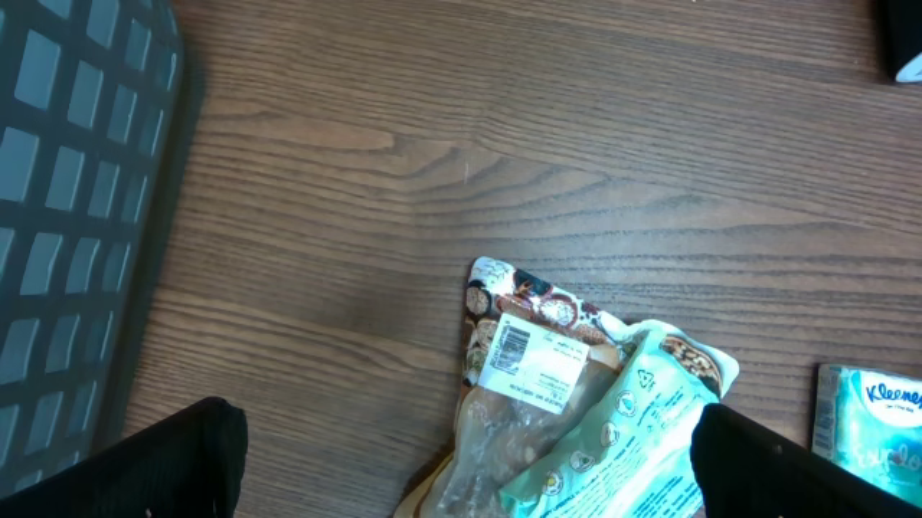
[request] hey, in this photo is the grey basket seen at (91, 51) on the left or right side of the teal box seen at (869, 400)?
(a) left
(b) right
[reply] a
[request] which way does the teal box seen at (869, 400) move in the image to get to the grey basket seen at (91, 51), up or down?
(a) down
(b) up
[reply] b
